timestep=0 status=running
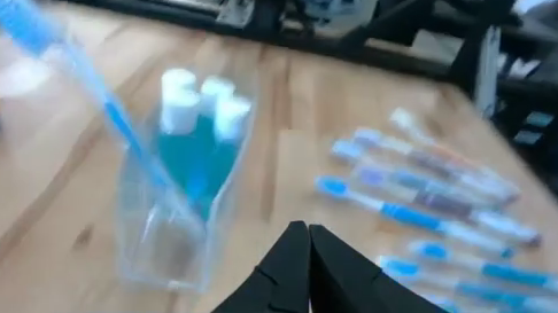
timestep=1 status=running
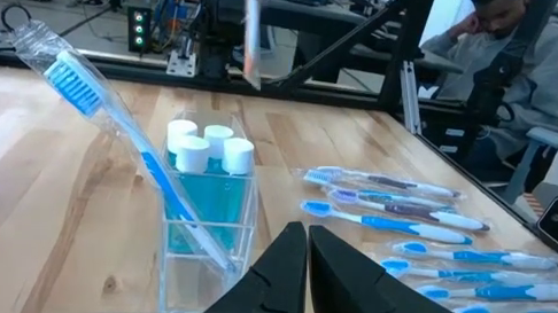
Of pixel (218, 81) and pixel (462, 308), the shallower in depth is pixel (462, 308).
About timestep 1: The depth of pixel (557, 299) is 348 millimetres.
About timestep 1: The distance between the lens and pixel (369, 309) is 59 millimetres.
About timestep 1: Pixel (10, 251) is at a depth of 291 millimetres.
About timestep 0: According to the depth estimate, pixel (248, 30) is 672 millimetres from the camera.
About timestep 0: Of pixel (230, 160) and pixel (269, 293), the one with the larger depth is pixel (230, 160).
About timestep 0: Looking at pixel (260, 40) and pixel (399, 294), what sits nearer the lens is pixel (399, 294).
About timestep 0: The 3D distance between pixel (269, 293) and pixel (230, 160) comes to 238 millimetres.
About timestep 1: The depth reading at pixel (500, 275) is 358 millimetres.
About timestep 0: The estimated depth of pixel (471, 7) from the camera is 632 millimetres.
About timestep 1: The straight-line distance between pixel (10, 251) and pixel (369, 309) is 331 millimetres.
